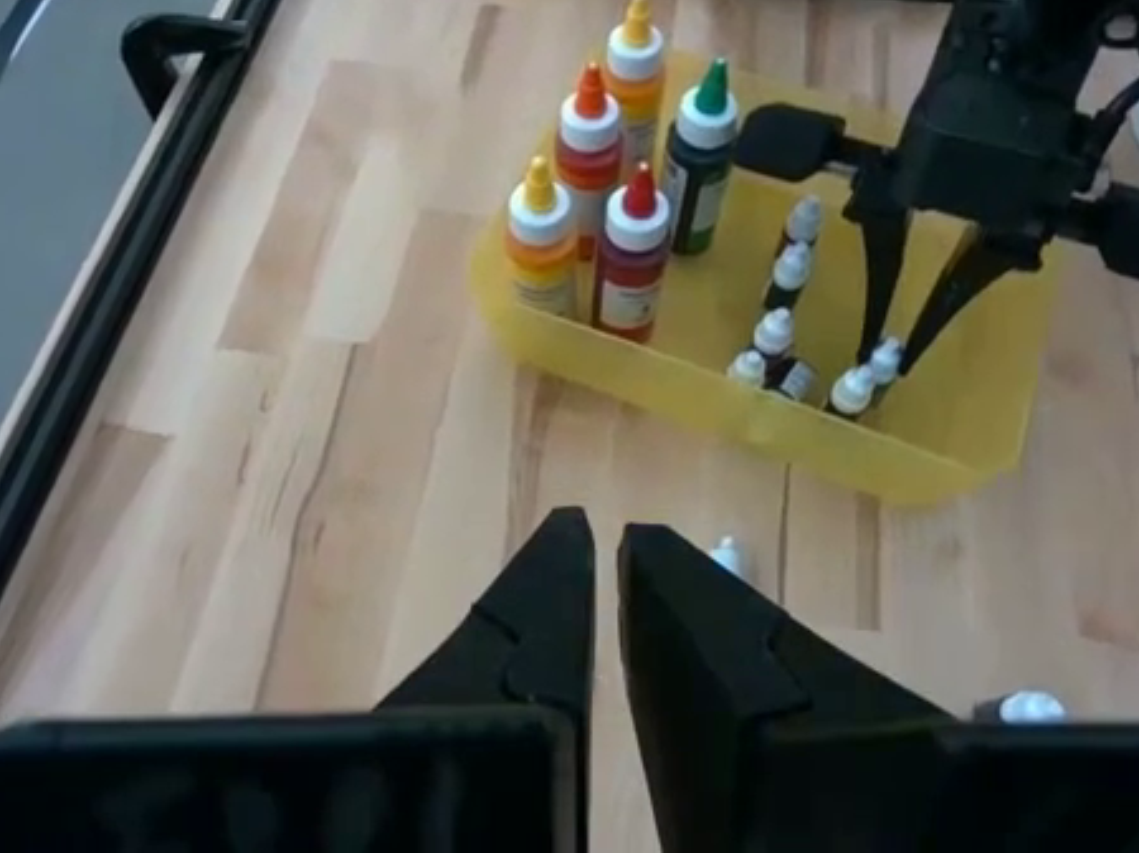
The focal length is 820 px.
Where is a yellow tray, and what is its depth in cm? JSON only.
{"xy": [945, 418], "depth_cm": 41.6}
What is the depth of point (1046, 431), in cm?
41.2
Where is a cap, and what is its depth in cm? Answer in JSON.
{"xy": [775, 330], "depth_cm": 39.5}
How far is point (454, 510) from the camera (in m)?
0.399
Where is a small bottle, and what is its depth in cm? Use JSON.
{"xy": [540, 244], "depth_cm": 36.4}
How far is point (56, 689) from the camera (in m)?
0.364
